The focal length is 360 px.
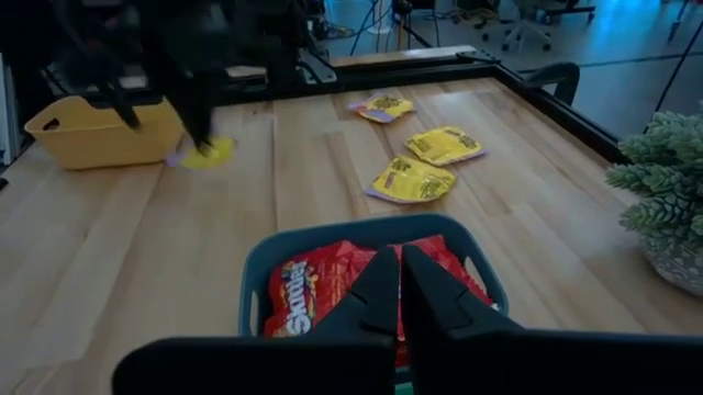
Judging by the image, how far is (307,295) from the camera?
0.722 ft

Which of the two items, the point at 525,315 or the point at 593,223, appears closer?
the point at 525,315

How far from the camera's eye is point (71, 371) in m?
0.243

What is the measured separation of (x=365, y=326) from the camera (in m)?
0.061

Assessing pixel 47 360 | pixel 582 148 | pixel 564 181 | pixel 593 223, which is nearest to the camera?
pixel 47 360

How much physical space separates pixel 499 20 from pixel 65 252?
455.5 centimetres

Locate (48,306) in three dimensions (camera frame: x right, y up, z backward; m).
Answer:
(-0.244, -0.085, -0.284)

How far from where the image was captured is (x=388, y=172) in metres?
0.400

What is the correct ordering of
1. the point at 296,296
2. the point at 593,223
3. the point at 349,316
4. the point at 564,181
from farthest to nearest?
1. the point at 564,181
2. the point at 593,223
3. the point at 296,296
4. the point at 349,316

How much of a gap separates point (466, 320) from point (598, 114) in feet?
9.311

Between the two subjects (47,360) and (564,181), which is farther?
(564,181)

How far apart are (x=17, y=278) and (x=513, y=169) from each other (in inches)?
19.59

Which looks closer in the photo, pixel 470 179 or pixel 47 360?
pixel 47 360

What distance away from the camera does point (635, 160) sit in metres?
0.269

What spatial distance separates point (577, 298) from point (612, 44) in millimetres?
4216

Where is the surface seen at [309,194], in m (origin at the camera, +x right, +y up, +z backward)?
(-0.048, 0.006, -0.386)

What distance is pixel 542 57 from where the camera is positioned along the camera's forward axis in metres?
3.206

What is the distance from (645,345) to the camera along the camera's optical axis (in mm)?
35

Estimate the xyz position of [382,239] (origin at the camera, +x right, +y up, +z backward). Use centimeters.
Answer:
(2.1, -2.9, -26.6)

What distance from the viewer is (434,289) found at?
75 millimetres

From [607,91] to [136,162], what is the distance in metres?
3.151

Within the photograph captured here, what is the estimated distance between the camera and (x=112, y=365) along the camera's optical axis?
245 mm

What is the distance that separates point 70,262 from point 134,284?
76 mm
